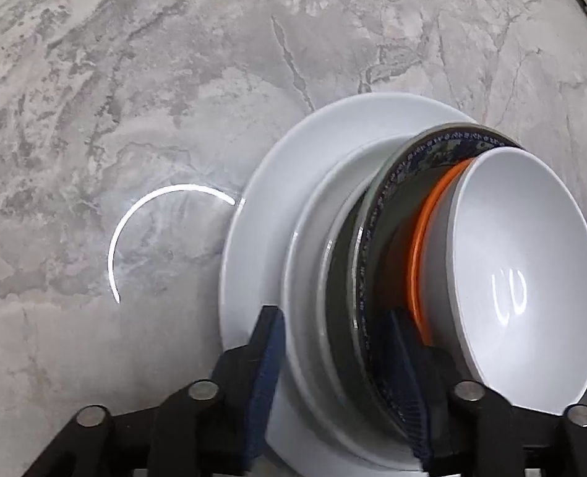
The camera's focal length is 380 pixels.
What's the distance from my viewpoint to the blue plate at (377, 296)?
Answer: Depth: 0.126 m.
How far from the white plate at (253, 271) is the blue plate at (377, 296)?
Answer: My estimate is 0.053 m.
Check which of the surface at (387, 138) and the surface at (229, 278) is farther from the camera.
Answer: The surface at (387, 138), by depth.
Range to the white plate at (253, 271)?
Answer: About 0.156 m from the camera.
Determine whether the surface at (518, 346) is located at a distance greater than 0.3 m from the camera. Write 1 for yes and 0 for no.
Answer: 0
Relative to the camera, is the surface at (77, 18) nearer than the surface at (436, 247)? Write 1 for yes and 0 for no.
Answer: 0
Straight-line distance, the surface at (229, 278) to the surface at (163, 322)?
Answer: Roughly 0.041 m.
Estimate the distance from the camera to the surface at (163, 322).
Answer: About 0.162 m.
